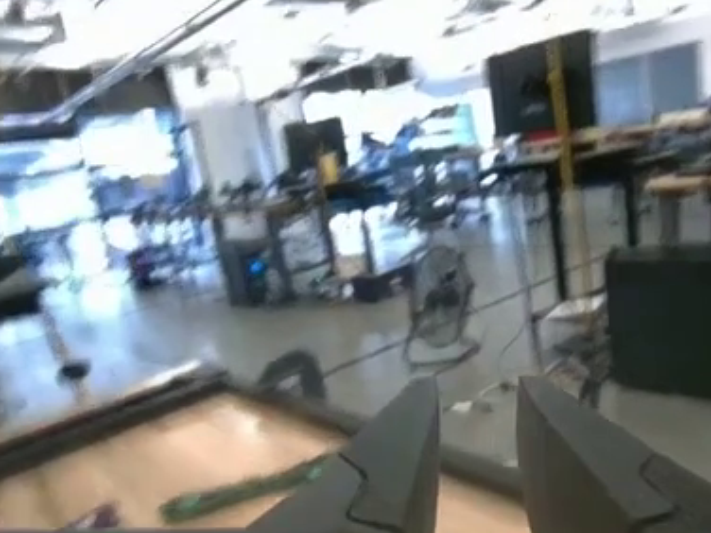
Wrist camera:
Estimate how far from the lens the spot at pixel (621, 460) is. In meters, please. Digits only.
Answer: 0.069
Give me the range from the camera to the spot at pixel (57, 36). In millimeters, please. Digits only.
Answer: 5341
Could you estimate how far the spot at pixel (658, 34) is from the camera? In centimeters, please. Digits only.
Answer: 456.0
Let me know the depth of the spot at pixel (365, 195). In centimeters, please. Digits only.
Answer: 509.8
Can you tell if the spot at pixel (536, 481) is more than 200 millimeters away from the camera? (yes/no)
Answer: no
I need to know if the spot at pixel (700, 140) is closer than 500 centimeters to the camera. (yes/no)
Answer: yes
